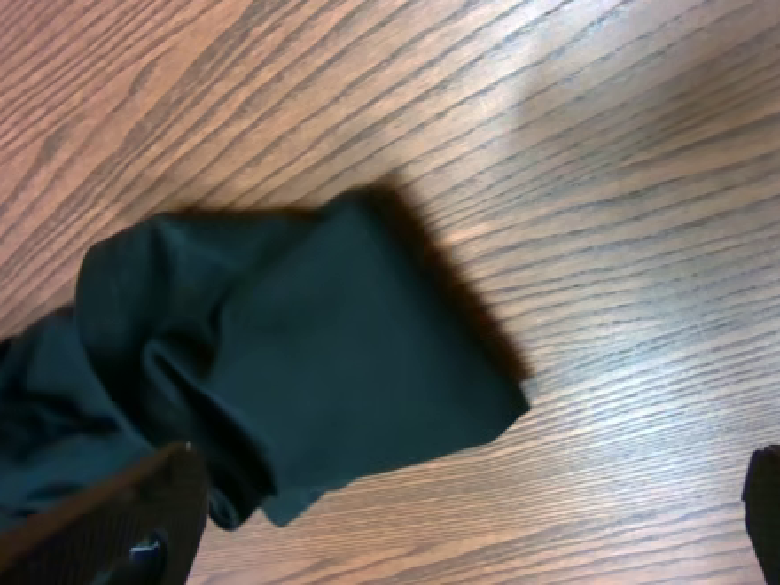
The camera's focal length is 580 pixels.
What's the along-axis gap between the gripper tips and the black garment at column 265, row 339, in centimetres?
15.2 cm

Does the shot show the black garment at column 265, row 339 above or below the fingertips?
above

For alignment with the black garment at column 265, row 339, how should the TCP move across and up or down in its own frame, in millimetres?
left: 97 mm, then down: 70 mm

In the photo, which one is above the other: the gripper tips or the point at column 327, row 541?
the gripper tips

